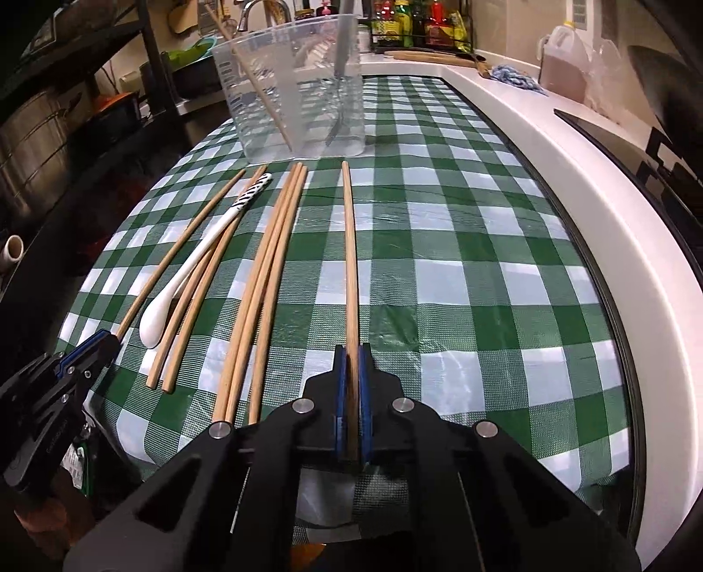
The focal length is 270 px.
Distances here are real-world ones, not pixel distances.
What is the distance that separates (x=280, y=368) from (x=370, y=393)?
0.060 m

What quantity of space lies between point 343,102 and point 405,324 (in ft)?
0.711

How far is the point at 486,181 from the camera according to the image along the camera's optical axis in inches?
8.41

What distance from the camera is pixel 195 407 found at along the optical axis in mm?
116

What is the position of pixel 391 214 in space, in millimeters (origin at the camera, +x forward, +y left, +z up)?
(193, -29, 54)

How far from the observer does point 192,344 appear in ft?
0.459

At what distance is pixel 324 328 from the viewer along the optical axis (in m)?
0.143

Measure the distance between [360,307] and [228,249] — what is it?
0.113 m

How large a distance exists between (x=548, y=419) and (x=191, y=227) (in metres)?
0.298

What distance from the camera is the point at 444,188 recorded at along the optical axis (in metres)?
0.209

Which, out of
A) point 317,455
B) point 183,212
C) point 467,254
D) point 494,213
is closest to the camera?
point 317,455

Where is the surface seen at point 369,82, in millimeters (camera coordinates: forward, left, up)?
(521, -44, 505)

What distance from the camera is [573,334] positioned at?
120 mm

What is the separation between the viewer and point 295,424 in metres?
0.071

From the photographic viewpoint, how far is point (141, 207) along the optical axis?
0.863 feet

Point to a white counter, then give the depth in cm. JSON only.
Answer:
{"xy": [548, 145], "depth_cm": 16.7}

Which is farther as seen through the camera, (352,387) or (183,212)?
(183,212)

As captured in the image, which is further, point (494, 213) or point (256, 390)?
point (494, 213)
